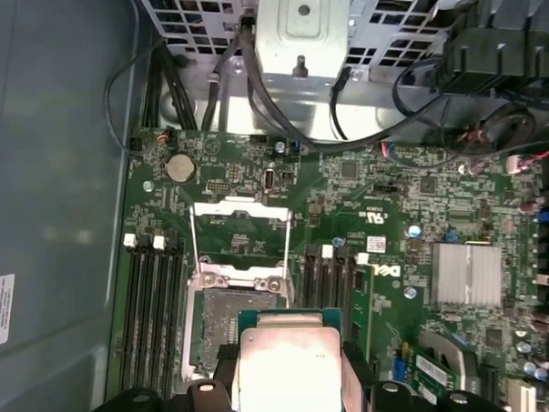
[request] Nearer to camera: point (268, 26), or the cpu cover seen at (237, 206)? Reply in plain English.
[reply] Between the cpu cover seen at (237, 206) and point (268, 26), the nearer to the camera turns out to be point (268, 26).
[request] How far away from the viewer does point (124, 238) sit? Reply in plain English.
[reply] Point (124, 238) is at a depth of 259 mm.
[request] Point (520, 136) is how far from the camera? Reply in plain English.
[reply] The distance from the camera to point (520, 136) is 263 mm.
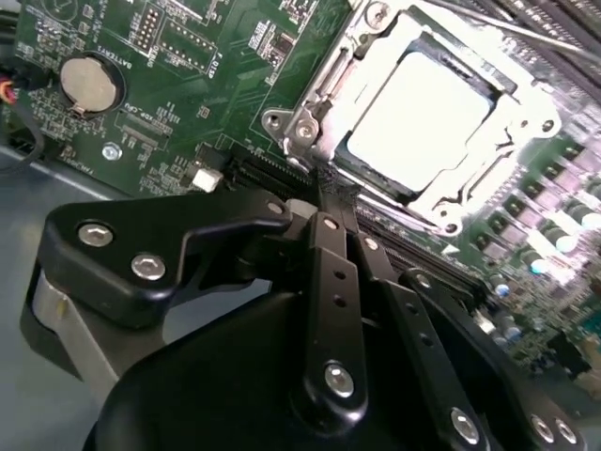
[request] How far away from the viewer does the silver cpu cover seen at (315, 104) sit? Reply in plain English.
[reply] The silver cpu cover seen at (315, 104) is at a depth of 140 mm.
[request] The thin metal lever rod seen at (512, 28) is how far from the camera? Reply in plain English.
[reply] The distance from the camera to the thin metal lever rod seen at (512, 28) is 129 mm.
